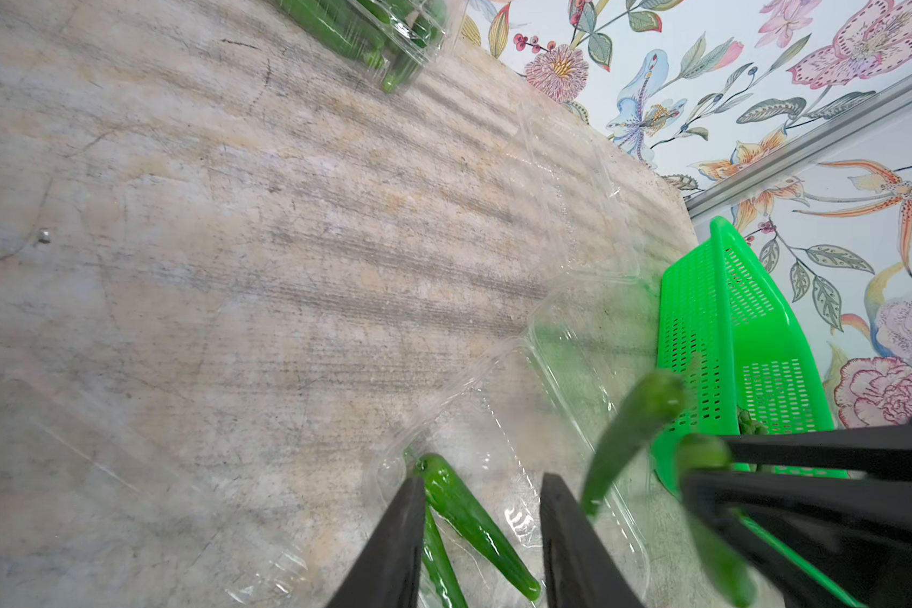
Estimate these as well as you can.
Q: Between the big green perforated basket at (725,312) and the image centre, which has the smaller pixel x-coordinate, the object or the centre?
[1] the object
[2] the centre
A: 2
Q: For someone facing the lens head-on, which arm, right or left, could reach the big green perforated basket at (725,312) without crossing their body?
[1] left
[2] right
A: 1
